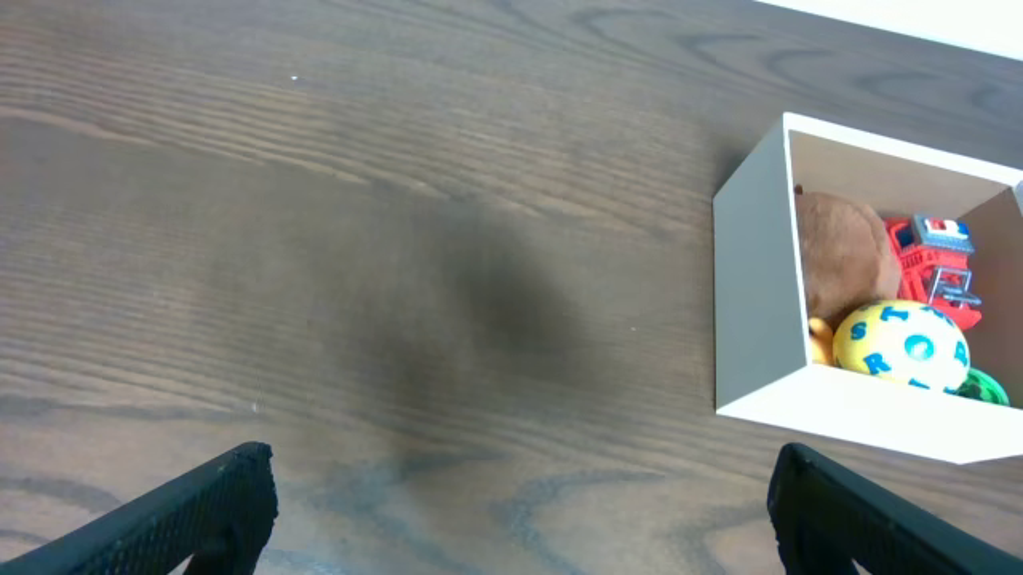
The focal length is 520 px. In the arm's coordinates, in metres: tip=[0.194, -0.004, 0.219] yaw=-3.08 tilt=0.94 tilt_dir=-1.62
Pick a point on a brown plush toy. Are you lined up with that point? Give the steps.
Brown plush toy: pixel (851, 262)
Spot straight below the gripper: (448, 529)
Offset right in the picture ~ 0.237 m
Offset up in the picture ~ 0.153 m
Picture right, in the arm's axes = (cos(yaw), sin(yaw)) = (cos(-3.08), sin(-3.08)) = (-0.998, -0.062)
Picture up, in the arm's axes = (-sin(yaw), cos(yaw)) = (0.062, -0.998)
Move = offset right * picture right + offset up * picture up = 0.237 * (-0.998, -0.062) + 0.153 * (0.062, -0.998) = (-0.227, -0.167) m
New position = tip + move = (0.194, -0.004) + (-0.227, -0.167) = (-0.033, -0.171) m
Distance to move = sqrt((-0.227)**2 + (-0.167)**2) = 0.282 m
Lined up (within 0.02 m)? 0.282 >= 0.02, so no
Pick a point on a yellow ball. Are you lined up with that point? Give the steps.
Yellow ball: pixel (900, 342)
Spot straight below the gripper: (448, 529)
Offset right in the picture ~ 0.237 m
Offset up in the picture ~ 0.094 m
Picture right, in the arm's axes = (cos(yaw), sin(yaw)) = (cos(-3.08), sin(-3.08)) = (-0.998, -0.062)
Picture up, in the arm's axes = (-sin(yaw), cos(yaw)) = (0.062, -0.998)
Move = offset right * picture right + offset up * picture up = 0.237 * (-0.998, -0.062) + 0.094 * (0.062, -0.998) = (-0.231, -0.109) m
New position = tip + move = (0.194, -0.004) + (-0.231, -0.109) = (-0.037, -0.113) m
Distance to move = sqrt((-0.231)**2 + (-0.109)**2) = 0.255 m
Lined up (within 0.02 m)? 0.255 >= 0.02, so no
